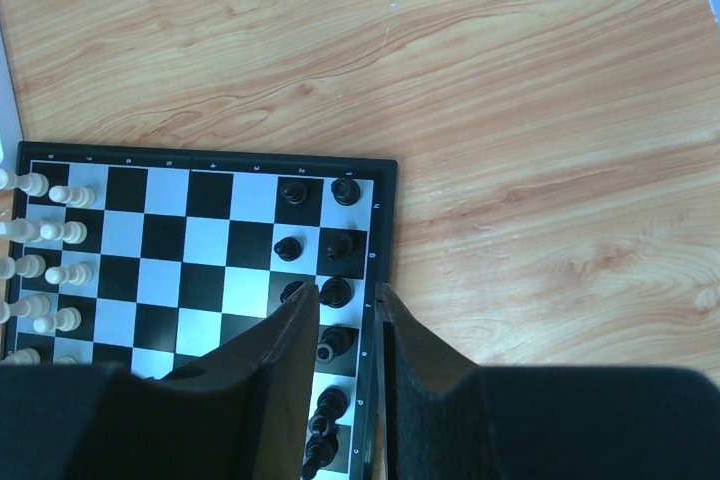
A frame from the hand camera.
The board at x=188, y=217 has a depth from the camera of 296 mm.
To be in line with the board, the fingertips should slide 115 mm left.
